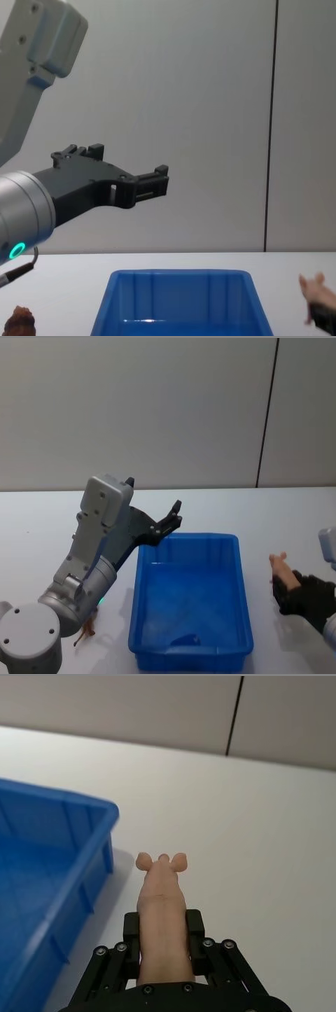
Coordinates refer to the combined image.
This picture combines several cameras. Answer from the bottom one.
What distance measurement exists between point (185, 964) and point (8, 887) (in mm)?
211

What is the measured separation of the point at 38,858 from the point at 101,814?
9.6 cm

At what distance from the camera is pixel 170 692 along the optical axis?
0.430 meters

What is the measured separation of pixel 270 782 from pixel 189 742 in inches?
5.61

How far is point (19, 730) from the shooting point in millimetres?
502

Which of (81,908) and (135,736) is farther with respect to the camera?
(135,736)

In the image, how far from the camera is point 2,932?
9.68 inches

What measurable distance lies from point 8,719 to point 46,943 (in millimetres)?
489

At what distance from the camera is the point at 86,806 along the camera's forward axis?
0.857 feet

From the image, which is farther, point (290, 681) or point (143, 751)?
point (143, 751)

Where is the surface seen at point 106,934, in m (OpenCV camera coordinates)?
(-0.053, 0.078, 0.253)

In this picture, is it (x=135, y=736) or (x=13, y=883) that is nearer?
(x=13, y=883)

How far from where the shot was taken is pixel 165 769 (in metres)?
0.438

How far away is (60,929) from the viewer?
21.0cm

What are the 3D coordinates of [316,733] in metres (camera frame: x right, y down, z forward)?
(0.209, -0.156, 0.427)

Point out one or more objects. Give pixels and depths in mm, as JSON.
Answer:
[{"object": "pale pink doll", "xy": [160, 883], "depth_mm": 170}]

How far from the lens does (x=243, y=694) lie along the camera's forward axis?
410 mm

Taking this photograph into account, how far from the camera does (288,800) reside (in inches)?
15.61
